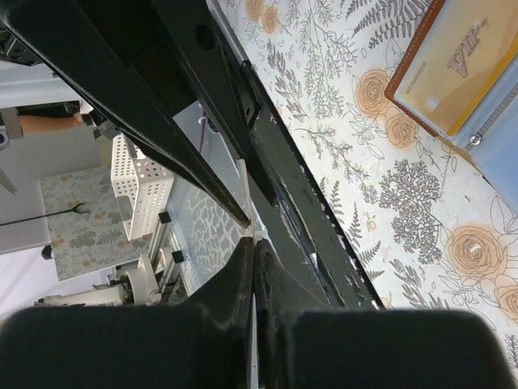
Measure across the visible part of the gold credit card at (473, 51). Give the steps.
Real size ≈ 5.5 cm
Endpoints: (434, 22), (501, 73)
Size in pixels = √((501 - 434)² + (73 - 22)²) = 84 px
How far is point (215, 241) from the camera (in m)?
0.647
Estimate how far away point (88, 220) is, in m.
2.166
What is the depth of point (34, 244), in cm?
206.6
